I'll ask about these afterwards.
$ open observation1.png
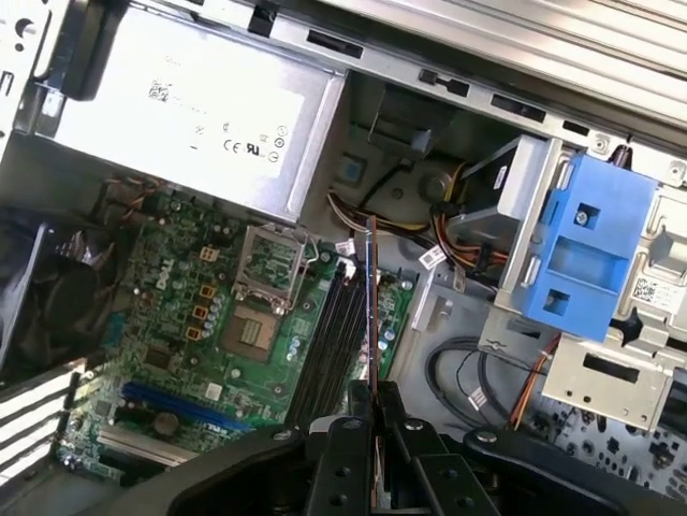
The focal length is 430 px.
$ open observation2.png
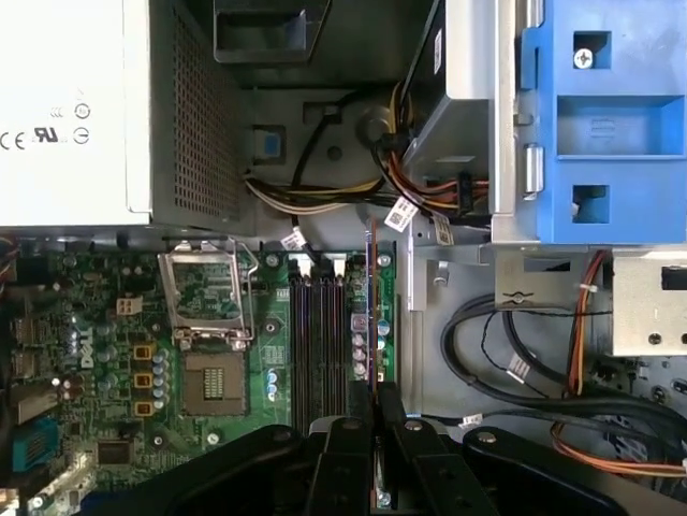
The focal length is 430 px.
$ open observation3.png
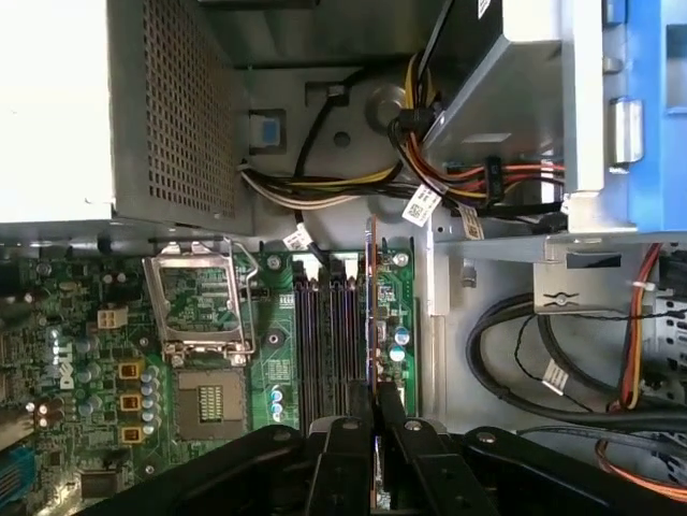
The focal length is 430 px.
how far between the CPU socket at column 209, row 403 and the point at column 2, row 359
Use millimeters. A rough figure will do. 122
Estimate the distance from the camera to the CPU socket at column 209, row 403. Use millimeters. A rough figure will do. 242
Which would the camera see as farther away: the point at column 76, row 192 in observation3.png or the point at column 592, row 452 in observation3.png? point at column 592, row 452 in observation3.png
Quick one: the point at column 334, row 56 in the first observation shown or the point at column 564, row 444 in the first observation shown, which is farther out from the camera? point at column 564, row 444 in the first observation shown
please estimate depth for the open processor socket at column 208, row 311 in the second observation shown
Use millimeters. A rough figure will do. 274
